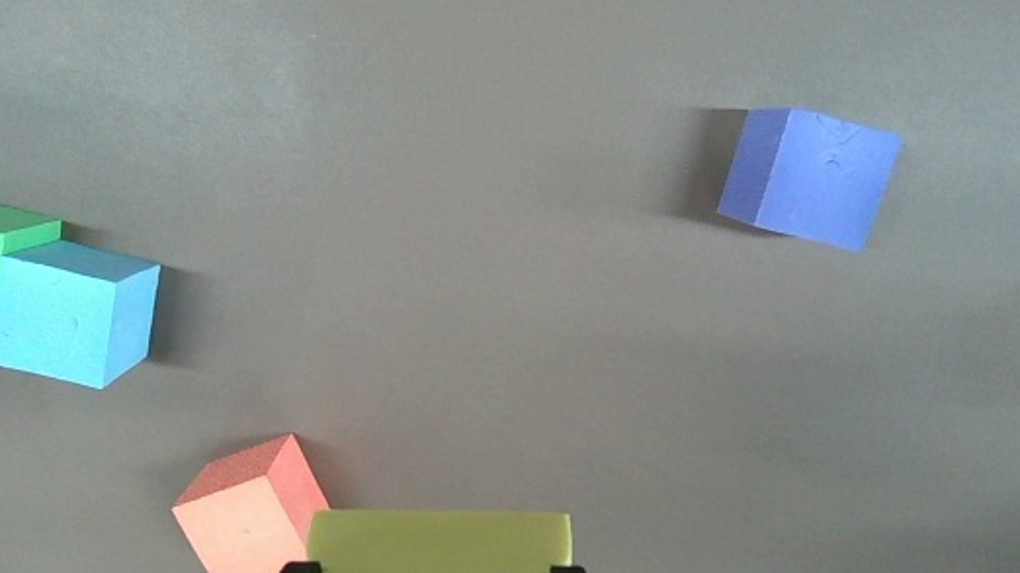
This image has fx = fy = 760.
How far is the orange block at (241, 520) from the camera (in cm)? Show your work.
Real size ≈ 8.0 cm
Edge pixels: (192, 546), (317, 481)
Size in pixels = sqrt((317 - 192)^2 + (546 - 481)^2) = 141 px
Distance from the camera = focal length * real size / size in pixels = 760 * 8.0 / 141 = 43.1 cm
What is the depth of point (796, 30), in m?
0.417
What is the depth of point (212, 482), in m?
0.440
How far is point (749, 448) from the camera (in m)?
0.484
